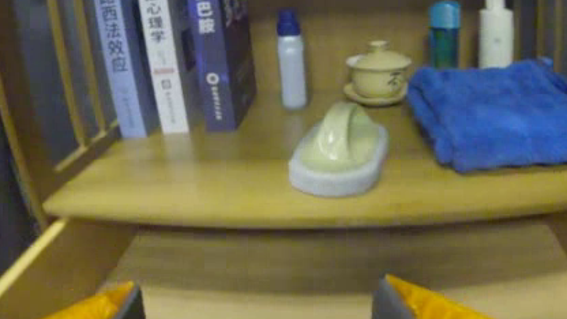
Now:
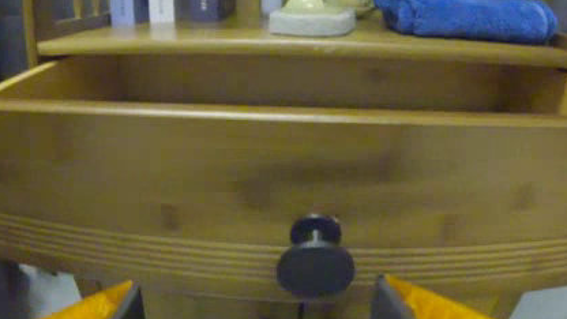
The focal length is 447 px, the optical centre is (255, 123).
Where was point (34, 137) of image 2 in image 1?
out of view
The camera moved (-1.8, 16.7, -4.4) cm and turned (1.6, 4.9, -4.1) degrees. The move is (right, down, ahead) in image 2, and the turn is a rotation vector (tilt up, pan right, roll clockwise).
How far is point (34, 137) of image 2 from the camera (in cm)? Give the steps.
In image 1: out of view, so can't triangulate
Depth ≈ 23.5 cm
